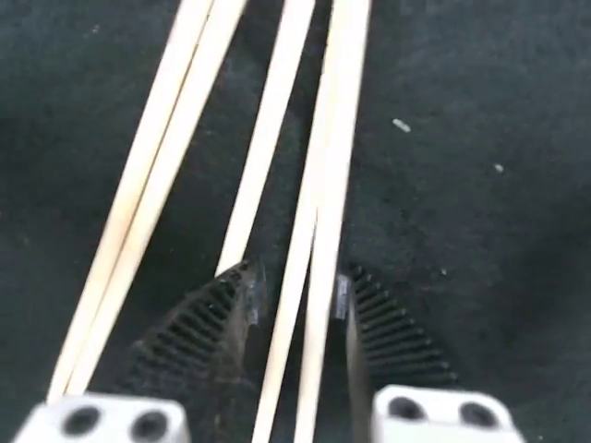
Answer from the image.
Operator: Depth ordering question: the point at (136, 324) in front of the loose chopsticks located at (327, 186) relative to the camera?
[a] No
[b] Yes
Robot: a
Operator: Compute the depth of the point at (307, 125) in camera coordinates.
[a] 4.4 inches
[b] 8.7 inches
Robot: a
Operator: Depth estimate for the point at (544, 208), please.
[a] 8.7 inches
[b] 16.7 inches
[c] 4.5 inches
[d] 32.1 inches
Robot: c
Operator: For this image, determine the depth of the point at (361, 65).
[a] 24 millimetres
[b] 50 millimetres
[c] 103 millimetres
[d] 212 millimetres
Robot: c
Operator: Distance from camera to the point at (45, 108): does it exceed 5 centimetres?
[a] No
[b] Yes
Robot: b
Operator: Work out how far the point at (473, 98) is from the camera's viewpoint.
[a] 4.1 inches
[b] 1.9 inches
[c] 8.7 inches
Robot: a
